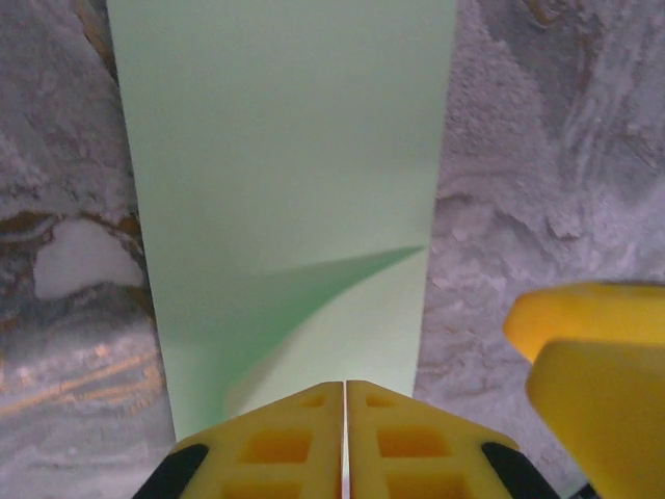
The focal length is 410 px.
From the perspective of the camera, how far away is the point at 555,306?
0.120 metres

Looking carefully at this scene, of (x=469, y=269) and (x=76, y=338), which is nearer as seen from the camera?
(x=76, y=338)

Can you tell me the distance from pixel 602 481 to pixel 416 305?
9.2 centimetres

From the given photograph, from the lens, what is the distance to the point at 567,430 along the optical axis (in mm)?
80

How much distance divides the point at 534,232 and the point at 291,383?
133 mm

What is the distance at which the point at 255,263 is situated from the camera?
0.379 feet

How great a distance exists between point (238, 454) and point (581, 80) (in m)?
0.195

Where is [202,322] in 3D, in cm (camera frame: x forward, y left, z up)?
(11.2, 3.7, -2.0)

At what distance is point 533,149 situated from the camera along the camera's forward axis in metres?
0.171

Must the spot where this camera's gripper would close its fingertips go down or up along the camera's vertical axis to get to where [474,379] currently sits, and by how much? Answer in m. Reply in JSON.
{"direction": "down", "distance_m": 0.031}

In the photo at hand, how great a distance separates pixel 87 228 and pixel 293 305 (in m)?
0.061

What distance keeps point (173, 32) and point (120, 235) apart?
1.82 inches

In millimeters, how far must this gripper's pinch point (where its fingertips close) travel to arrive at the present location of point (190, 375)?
49

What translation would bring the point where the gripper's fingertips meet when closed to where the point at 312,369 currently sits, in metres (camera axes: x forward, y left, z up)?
(0.048, 0.010, -0.006)

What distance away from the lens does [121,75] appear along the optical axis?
0.084m

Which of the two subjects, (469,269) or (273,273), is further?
(469,269)

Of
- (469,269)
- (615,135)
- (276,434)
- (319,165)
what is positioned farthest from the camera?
(615,135)

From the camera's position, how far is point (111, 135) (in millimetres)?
86

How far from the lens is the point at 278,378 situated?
0.440ft

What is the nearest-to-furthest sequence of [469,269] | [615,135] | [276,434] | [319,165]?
[276,434]
[319,165]
[469,269]
[615,135]

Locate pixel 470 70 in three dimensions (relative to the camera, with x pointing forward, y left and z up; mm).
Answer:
(137, -45, 61)

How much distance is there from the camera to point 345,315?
14.2cm

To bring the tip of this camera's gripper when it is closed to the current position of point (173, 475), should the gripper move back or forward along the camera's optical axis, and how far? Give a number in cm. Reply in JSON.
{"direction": "back", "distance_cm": 3.7}

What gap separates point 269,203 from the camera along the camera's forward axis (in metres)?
0.112

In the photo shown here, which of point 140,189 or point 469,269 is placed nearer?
point 140,189

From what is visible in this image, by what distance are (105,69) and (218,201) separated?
3.7cm

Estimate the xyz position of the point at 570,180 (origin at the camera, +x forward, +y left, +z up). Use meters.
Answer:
(0.196, -0.113, 0.034)
